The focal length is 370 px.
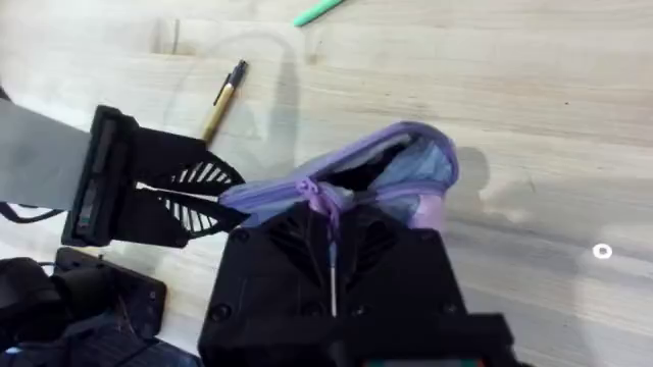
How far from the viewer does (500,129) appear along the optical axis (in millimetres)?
339

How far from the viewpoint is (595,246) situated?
1.013ft

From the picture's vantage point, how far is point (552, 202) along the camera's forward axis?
0.321m

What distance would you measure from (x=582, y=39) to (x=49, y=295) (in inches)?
22.72

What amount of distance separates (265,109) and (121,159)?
0.616ft

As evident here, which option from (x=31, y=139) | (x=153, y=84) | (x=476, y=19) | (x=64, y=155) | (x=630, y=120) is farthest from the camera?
(x=153, y=84)

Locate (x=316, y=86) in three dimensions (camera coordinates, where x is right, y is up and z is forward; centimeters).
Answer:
(-1.6, 10.1, 40.7)

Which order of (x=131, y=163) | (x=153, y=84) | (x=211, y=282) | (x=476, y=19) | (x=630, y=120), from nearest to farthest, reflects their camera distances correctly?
(x=131, y=163) < (x=630, y=120) < (x=476, y=19) < (x=211, y=282) < (x=153, y=84)

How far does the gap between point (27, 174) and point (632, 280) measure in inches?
17.19

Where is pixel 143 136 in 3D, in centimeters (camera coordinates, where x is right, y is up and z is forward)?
(-14.3, 3.2, 28.4)

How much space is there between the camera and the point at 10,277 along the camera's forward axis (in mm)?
391

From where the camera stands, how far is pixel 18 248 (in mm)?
578

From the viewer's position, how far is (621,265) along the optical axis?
0.990ft

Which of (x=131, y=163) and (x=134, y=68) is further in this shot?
(x=134, y=68)

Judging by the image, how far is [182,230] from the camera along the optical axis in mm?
287

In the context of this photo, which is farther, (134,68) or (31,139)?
(134,68)

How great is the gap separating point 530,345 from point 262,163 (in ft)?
1.035

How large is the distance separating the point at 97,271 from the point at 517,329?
491 millimetres

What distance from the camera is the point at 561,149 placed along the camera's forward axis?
0.320 meters

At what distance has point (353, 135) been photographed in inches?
15.32

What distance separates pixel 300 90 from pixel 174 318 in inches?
12.55

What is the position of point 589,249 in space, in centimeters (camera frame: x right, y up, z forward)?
(21.5, -5.9, 31.0)

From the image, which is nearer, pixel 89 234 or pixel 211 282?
pixel 89 234
